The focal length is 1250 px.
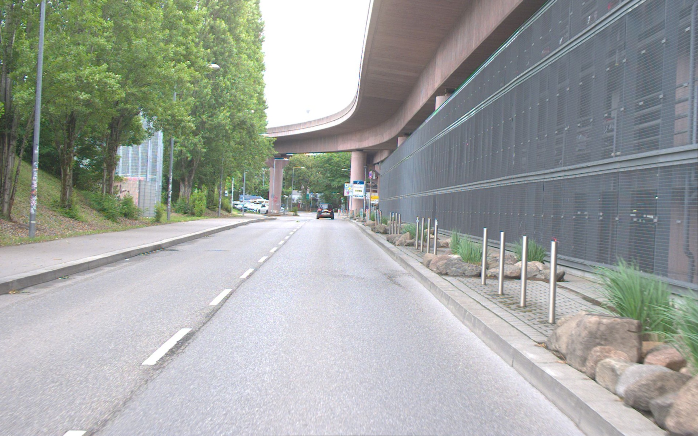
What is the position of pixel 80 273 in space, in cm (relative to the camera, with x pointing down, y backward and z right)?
(111, -2339, -500)

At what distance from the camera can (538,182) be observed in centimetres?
3057

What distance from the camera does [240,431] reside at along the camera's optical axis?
8.20 meters

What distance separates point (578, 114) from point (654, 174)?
6.91m

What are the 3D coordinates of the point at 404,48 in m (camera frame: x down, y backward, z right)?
(-9.69, -73.64, 3.44)

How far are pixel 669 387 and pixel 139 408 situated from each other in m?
3.78

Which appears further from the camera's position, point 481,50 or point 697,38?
point 481,50

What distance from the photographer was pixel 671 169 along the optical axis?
18002 mm

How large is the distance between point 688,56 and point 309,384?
31.3 ft

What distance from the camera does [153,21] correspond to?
4802cm

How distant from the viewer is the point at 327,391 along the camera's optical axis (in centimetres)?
993

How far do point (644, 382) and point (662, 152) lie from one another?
10.6 metres

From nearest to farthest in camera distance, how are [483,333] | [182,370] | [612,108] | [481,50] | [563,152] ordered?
[182,370] → [483,333] → [612,108] → [563,152] → [481,50]

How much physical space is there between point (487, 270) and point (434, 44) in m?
49.1

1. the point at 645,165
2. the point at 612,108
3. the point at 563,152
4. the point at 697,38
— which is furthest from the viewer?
the point at 563,152

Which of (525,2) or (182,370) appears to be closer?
(182,370)

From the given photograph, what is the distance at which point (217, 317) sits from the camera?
15.8m

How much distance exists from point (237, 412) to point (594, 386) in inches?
103

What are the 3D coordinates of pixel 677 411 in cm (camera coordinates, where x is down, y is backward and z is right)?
(120, -758, 201)

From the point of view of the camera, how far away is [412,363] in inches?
458

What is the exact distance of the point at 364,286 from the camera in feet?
69.4

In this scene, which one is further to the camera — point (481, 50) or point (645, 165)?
point (481, 50)

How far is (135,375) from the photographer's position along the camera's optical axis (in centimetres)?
1066
